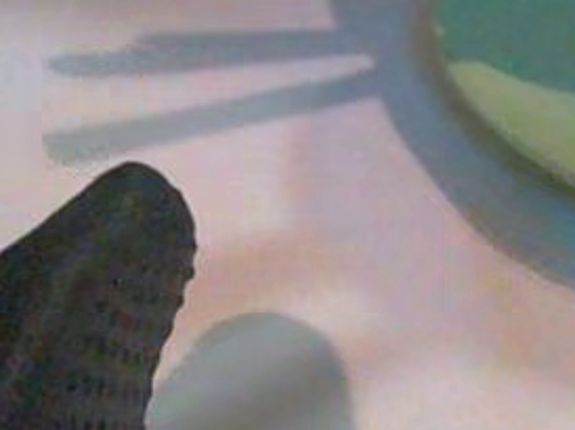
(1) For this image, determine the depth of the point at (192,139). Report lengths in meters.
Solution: 0.243 m
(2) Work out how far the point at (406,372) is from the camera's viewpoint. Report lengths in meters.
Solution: 0.168 m
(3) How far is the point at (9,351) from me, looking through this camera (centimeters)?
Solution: 6.9 cm
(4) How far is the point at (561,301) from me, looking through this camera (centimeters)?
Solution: 17.4 cm
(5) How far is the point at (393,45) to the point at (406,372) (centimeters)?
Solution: 13.3 cm
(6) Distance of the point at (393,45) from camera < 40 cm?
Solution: yes
